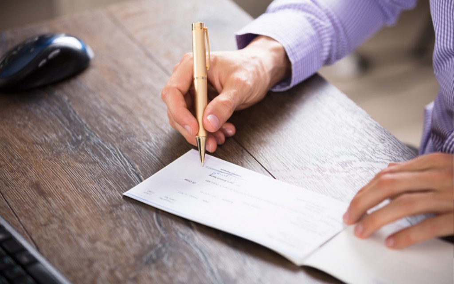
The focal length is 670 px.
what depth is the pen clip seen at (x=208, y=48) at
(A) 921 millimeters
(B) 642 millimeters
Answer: (B) 642 millimeters
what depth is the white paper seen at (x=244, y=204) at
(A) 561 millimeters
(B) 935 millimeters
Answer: (A) 561 millimeters
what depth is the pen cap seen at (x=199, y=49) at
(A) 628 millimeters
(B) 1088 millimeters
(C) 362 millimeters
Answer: (A) 628 millimeters
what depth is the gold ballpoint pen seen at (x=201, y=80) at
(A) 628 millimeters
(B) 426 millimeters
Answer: (A) 628 millimeters
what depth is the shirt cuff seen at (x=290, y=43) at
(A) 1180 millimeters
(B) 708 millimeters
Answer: (B) 708 millimeters
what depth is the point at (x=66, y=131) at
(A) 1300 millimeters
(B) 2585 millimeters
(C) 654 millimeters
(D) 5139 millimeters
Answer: (C) 654 millimeters
